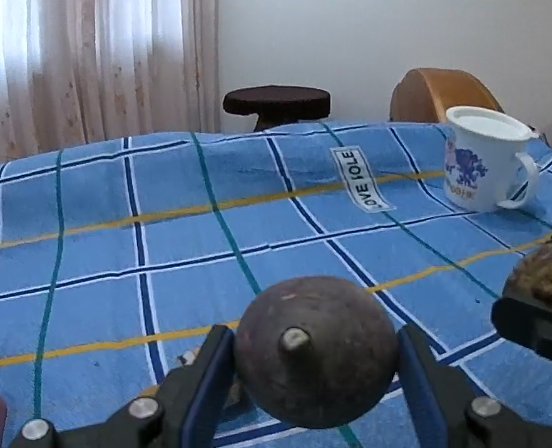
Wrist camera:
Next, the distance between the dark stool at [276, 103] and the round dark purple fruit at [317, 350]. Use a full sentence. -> The actual distance between the dark stool at [276, 103] and the round dark purple fruit at [317, 350] is close to 1956 mm.
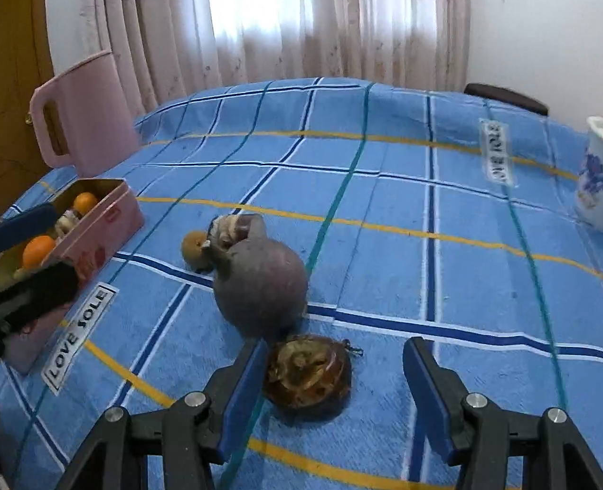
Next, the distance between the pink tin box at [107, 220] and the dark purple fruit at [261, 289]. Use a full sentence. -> The actual distance between the pink tin box at [107, 220] and the dark purple fruit at [261, 289] is close to 183 mm.
